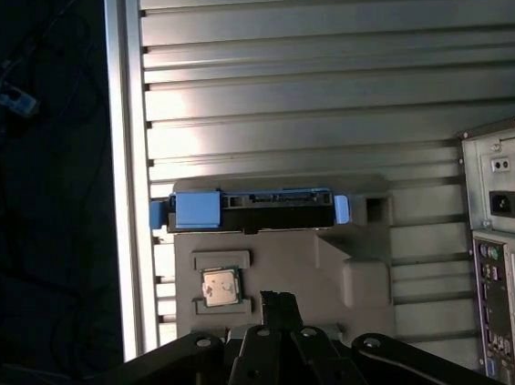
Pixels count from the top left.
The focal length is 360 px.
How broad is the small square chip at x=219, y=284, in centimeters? ~3.5 centimeters
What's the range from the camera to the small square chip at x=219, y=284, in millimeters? ~347 millimeters
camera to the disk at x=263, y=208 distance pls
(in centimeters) ~21.6 centimeters
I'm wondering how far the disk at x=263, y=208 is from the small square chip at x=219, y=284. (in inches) ~6.4 inches
